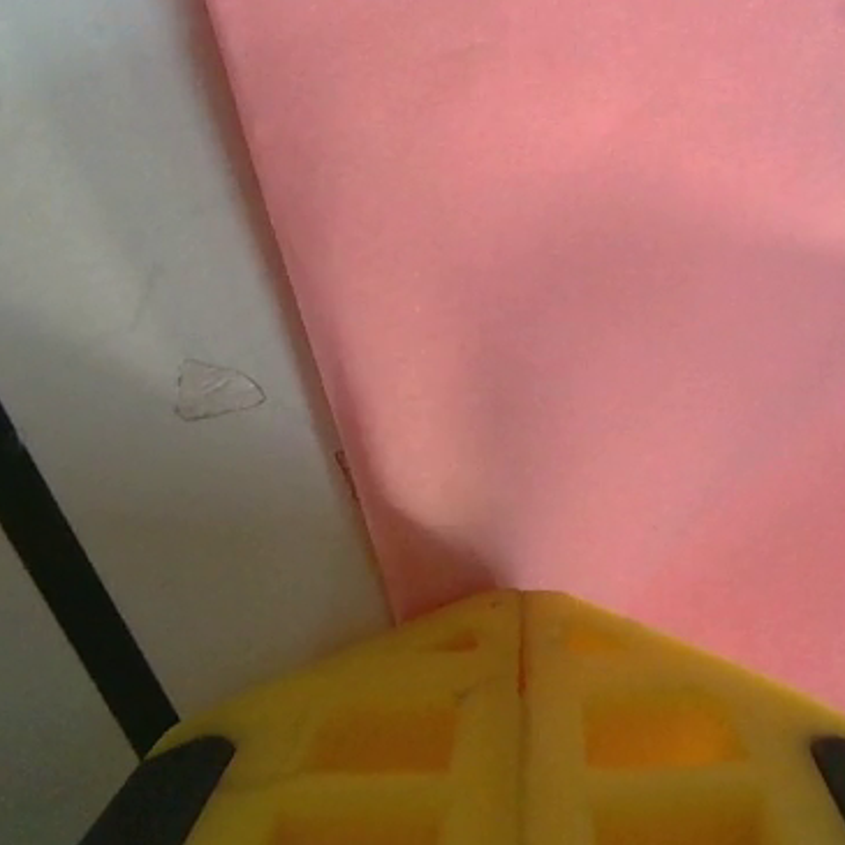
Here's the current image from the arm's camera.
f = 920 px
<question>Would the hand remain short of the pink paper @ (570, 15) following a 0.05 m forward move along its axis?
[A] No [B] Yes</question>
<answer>A</answer>
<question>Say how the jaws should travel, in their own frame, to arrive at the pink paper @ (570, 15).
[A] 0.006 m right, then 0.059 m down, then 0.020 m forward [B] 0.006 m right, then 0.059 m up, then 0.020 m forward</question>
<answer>B</answer>
